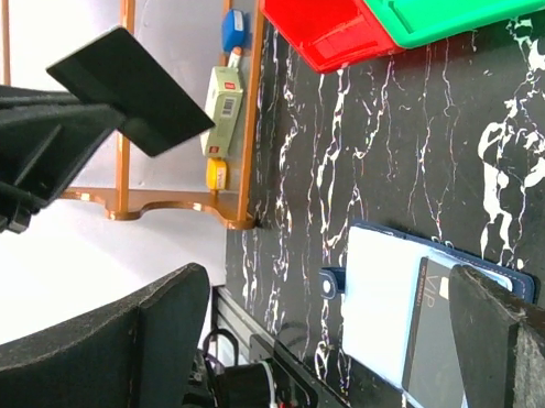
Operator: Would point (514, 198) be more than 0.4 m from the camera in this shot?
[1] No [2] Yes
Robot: [1] No
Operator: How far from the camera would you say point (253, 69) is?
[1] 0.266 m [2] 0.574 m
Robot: [2] 0.574 m
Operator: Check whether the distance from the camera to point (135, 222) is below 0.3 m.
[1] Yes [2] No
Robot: [2] No
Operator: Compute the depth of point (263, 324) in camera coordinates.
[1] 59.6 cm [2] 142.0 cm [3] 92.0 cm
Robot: [1] 59.6 cm
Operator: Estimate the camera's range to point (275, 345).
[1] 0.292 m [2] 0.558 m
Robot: [2] 0.558 m
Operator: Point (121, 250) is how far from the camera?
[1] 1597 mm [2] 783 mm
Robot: [2] 783 mm
